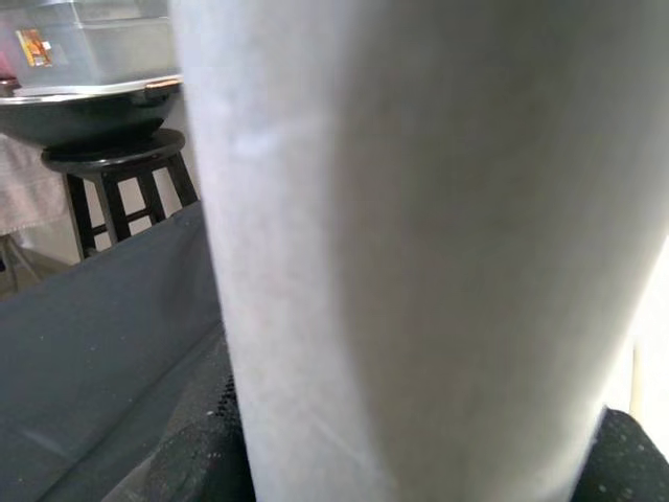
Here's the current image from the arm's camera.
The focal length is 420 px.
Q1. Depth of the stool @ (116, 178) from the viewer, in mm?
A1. 824 millimeters

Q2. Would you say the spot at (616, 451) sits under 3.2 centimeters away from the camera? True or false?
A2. false

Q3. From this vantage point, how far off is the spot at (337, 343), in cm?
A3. 5 centimeters

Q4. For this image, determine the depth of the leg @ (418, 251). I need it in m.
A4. 0.05 meters

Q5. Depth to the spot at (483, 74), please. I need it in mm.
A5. 41 millimeters

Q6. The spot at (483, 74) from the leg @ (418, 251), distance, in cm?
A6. 2 centimeters

